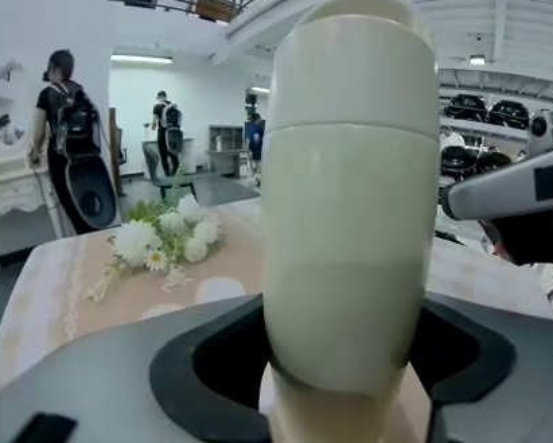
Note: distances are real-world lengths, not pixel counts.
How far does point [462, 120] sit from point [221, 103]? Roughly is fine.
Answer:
about 474 cm
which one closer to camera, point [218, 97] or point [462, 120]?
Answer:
point [462, 120]
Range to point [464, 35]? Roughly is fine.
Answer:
about 117 cm
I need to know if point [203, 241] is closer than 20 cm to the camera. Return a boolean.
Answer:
false
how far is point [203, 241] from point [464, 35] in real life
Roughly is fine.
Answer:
about 346 cm
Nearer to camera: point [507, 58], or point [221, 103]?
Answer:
point [507, 58]
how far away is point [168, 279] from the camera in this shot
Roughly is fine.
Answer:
about 28 cm
